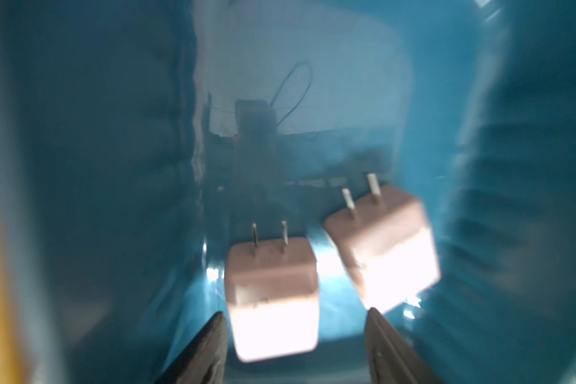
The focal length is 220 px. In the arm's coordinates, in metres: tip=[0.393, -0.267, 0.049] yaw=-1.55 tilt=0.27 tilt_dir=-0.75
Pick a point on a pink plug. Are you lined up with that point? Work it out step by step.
Pink plug: at (272, 282)
Going straight down, the gripper lands at: (296, 317)
Error right in the image ≈ -0.010 m
Error up in the image ≈ 0.017 m
Image right, in the arm's axes = (cos(yaw), sin(yaw)) = (cos(-1.55), sin(-1.55)) = (0.021, -1.000)
Image up, in the arm's axes = (-sin(yaw), cos(yaw)) = (1.000, 0.021)
Move = error right × image right + error up × image up = -0.010 × (0.021, -1.000) + 0.017 × (1.000, 0.021) = (0.017, 0.010) m
Target = tip + move = (0.393, -0.267) + (0.017, 0.010) = (0.410, -0.257) m
Length of the move = √(0.017² + 0.010²) = 0.01972 m
Lined up (within 0.02 m)? 0.01972 < 0.02, so yes
